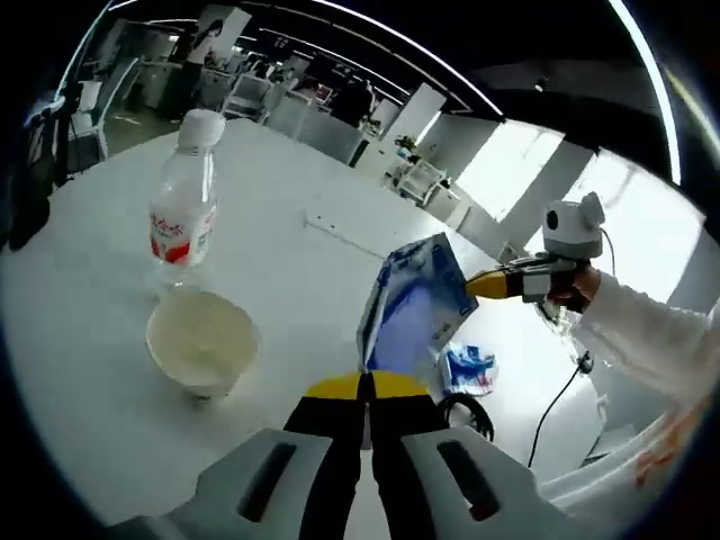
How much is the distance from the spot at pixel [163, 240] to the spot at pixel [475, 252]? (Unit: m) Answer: Around 1.176 m, point to point.
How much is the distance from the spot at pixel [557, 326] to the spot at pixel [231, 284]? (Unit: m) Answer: Around 1.762 m, point to point.
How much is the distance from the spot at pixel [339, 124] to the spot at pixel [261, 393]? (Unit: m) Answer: Around 1.090 m, point to point.
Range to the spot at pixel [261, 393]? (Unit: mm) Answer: Close to 177 mm.
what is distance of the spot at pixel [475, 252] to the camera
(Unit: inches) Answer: The camera is 42.7 in from the spot at pixel [475, 252].
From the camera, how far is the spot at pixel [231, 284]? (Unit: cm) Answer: Estimated at 24.4 cm.
